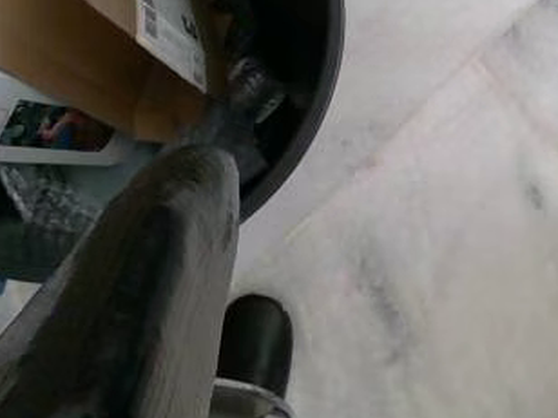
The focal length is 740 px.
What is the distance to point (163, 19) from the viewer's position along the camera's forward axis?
1.525ft

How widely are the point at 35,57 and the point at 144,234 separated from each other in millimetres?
425

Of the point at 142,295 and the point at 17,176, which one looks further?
the point at 17,176

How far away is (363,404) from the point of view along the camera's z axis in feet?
2.197

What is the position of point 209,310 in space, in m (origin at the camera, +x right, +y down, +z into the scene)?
(-0.008, 0.011, 0.084)

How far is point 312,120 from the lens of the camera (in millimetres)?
371

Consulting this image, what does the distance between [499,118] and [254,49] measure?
0.803 feet

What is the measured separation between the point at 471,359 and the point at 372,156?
0.658ft

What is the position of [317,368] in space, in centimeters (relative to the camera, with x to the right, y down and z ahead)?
(3.4, 13.8, 66.8)

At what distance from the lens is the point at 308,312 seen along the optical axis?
0.666 meters

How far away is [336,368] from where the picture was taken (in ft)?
2.192

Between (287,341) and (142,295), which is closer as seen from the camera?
(142,295)

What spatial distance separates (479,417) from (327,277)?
0.599 ft

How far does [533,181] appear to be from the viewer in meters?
0.669

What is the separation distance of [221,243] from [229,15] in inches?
20.46

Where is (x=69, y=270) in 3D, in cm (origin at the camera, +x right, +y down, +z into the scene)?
(-1.9, 0.5, 6.9)

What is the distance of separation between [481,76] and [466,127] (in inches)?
1.94

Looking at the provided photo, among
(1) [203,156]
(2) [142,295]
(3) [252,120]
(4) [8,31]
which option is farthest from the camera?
(3) [252,120]

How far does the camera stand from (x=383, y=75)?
660mm

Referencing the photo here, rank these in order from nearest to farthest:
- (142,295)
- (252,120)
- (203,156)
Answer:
1. (142,295)
2. (203,156)
3. (252,120)

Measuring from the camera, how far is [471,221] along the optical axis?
2.192 feet

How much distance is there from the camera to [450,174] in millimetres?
665
